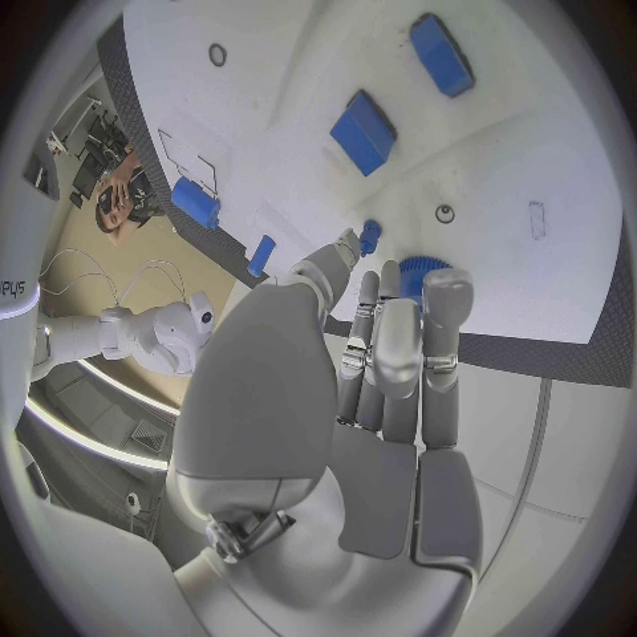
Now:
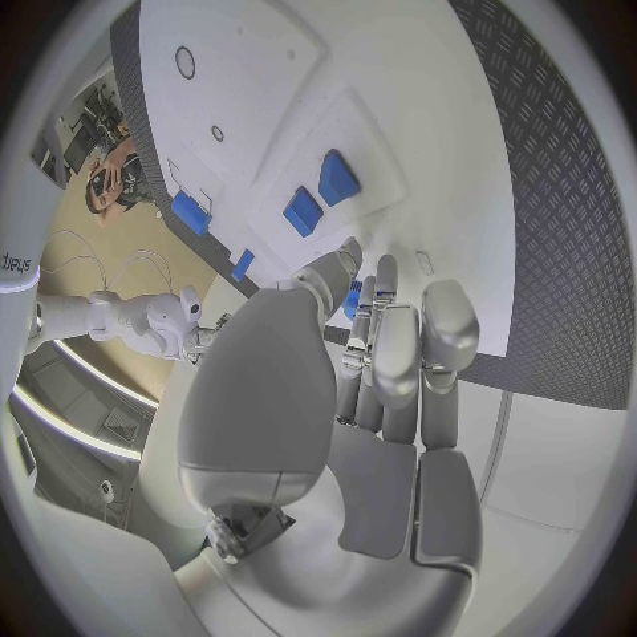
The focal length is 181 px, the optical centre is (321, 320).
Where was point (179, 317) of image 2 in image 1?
[190, 329]
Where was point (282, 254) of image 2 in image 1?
[313, 232]
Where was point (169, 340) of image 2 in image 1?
[180, 355]
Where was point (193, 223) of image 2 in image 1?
[198, 214]
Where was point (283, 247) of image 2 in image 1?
[315, 221]
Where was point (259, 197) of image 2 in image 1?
[280, 147]
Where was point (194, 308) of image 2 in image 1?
[206, 317]
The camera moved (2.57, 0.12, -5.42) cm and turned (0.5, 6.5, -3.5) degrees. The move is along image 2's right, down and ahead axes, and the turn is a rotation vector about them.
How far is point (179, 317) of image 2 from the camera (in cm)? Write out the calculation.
Same point in image 1: (190, 329)
Lens distortion: too large to triangulate
Depth ≈ 26.1 cm
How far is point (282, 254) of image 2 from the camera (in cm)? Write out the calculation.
Same point in image 1: (313, 232)
Lens distortion: too large to triangulate
Depth ≈ 20.4 cm
